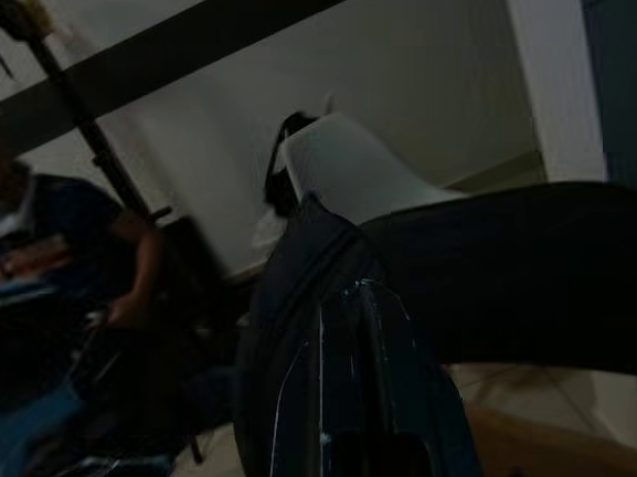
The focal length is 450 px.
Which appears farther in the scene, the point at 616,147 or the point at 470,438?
the point at 616,147

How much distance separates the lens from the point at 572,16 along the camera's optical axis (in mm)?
442

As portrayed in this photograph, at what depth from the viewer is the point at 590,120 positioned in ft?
1.594

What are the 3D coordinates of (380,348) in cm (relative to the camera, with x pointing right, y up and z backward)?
(1.1, -1.9, -7.7)

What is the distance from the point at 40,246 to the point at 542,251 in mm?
1227

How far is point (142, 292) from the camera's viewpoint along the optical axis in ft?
4.011

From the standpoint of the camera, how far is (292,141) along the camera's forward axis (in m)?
1.096

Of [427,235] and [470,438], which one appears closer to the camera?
[470,438]

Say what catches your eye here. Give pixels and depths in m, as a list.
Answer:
- person (44, 242): 1.172 m

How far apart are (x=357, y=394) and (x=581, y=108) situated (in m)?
0.542

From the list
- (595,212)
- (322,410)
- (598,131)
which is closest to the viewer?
(322,410)

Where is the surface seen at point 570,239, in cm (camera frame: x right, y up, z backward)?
(19.8, 0.0, -35.0)

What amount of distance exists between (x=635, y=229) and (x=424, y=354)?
34.4 cm

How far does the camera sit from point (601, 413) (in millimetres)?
868

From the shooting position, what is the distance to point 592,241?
0.345 meters

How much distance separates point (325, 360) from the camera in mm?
78

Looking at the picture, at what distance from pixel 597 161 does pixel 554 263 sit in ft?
0.742

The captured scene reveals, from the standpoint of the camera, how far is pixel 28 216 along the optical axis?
1139mm
